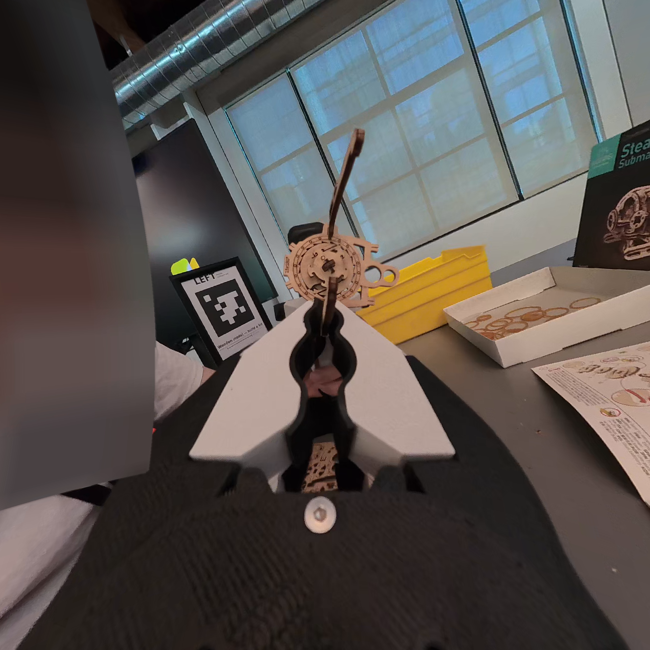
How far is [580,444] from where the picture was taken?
0.586 ft

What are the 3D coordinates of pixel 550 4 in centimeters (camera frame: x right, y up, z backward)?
(190.4, 269.8, -229.8)

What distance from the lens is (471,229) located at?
2.644 meters

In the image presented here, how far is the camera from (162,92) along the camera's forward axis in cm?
211.6

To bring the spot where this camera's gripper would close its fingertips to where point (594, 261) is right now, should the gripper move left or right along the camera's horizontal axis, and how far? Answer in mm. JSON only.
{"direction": "right", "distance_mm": 348}

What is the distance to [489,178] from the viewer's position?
2.616 metres

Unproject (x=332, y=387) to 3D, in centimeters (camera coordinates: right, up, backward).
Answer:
(0.8, -6.3, -27.5)

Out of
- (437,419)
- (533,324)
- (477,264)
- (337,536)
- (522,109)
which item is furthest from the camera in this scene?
(522,109)

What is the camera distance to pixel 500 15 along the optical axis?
2352 millimetres

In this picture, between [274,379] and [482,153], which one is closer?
[274,379]

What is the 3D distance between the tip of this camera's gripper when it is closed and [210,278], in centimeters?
80.8

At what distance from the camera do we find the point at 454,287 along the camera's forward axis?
1.504 feet

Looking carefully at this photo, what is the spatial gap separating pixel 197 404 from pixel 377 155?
316.7 centimetres

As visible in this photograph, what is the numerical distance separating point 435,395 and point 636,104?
381.3 cm

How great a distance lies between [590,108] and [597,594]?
148.55 inches

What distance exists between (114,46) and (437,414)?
3671 mm

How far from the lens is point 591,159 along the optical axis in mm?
354

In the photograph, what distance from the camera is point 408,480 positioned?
0.198ft

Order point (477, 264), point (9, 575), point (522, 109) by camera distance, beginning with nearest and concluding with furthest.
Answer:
point (9, 575), point (477, 264), point (522, 109)

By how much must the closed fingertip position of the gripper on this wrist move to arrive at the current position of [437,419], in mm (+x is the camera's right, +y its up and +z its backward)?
(31, -38, 81)

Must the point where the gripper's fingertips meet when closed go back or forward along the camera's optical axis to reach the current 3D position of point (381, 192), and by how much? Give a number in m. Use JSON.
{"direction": "forward", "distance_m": 2.606}

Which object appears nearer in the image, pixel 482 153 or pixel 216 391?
pixel 216 391

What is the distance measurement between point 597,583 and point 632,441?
0.259 feet

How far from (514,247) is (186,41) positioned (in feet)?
10.312

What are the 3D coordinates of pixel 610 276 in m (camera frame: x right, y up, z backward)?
(0.339, 0.057, -0.324)

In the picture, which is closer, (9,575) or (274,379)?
(274,379)

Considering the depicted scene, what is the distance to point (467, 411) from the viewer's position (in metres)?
0.075
